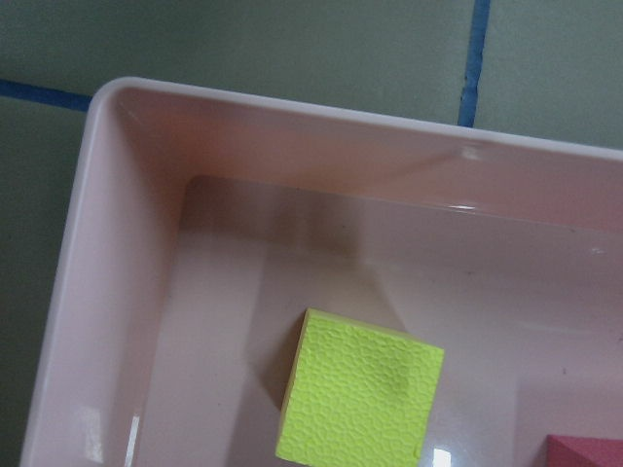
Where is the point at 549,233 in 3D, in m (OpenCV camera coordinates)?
(0.141, -0.001, 0.269)

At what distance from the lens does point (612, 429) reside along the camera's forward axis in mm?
258

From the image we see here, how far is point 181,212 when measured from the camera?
10.43 inches

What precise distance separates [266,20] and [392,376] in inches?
8.72

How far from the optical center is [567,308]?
265mm

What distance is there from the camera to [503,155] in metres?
0.180

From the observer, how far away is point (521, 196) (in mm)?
230

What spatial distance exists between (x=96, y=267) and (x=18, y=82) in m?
0.168

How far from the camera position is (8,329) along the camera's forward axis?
25.7cm

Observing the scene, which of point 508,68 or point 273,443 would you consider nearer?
point 273,443

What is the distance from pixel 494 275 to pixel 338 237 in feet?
0.308

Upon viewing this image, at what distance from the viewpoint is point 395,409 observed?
196 millimetres

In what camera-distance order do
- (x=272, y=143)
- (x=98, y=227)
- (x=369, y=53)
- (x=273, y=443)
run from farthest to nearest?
1. (x=369, y=53)
2. (x=273, y=443)
3. (x=272, y=143)
4. (x=98, y=227)

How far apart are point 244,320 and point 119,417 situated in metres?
0.079

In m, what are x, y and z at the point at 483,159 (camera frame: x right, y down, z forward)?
(0.071, -0.032, 0.186)

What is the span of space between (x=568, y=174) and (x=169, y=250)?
0.662 ft

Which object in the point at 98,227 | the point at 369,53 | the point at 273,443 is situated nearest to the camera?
the point at 98,227

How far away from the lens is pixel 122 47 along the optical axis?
0.277m

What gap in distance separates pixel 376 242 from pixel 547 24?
7.03 inches

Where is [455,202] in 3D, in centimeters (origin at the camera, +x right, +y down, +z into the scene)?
(8.2, -1.9, 26.0)

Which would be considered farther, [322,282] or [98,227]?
[322,282]

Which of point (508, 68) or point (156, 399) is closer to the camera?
point (156, 399)

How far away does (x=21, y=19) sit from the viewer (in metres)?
0.277
